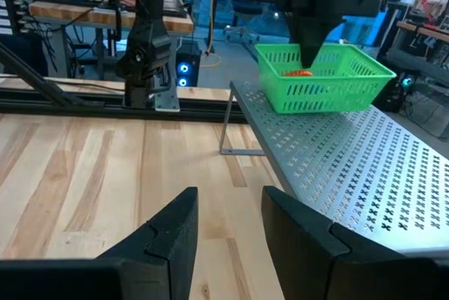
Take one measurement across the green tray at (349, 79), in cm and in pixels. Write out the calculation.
True size ≈ 16.1 cm
Edges: (259, 78), (391, 78)
Size in pixels = 391 − 259 = 132 px
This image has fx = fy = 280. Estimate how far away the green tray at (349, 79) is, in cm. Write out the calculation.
Depth = focal length × true size ÷ size in pixels = 280 × 16.1 ÷ 132 = 34.2 cm
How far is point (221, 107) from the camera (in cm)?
64.1
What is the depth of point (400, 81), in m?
2.85
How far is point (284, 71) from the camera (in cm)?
42.5
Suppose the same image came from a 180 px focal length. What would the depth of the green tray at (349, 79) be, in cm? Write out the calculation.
Depth = focal length × true size ÷ size in pixels = 180 × 16.1 ÷ 132 = 22.0 cm
